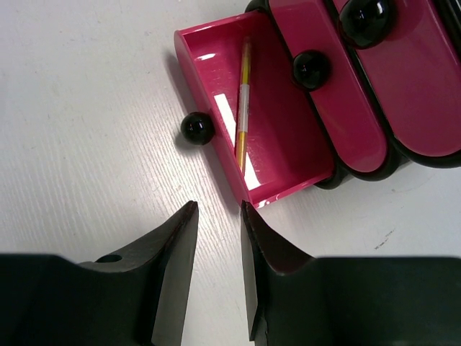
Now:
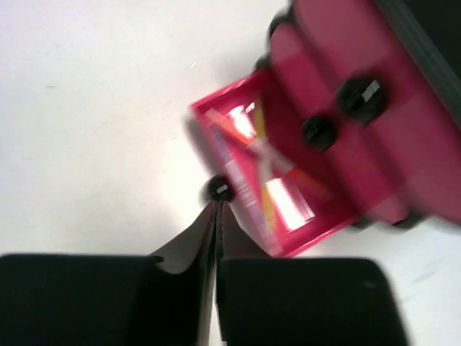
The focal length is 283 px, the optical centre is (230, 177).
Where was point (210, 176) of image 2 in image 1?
[186, 114]
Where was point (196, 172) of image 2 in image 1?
[170, 110]
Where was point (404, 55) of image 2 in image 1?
out of view
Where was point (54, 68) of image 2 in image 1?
out of view
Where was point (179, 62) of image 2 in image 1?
out of view
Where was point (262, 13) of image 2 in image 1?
out of view
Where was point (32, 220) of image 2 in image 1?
out of view
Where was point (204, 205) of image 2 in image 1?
[176, 146]
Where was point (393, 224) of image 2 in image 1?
[370, 173]
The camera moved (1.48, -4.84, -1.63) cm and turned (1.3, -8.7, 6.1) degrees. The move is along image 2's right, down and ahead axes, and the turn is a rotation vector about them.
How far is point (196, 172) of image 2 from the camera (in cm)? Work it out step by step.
Same point in image 1: (170, 110)
Lens distortion: small
Corrected for the turn = (170, 110) rotated by (-1.3, 8.7, -6.1) degrees = (208, 122)
Disparity in y = 122 − 172 = -50 px
Pixels from centre = 122 − 177 = -55 px
Depth = (focal length × move down − pixels from centre × move ahead) / disparity = (283 × (-4.84) − (-55) × (-1.63)) / (-50) = (-1369.72 − 89.65) / (-50) = -1459.37 / (-50) = 29.2 cm
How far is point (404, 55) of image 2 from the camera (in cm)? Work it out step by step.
Same point in image 1: out of view, so can't triangulate
Estimated depth ≈ 14.0 cm
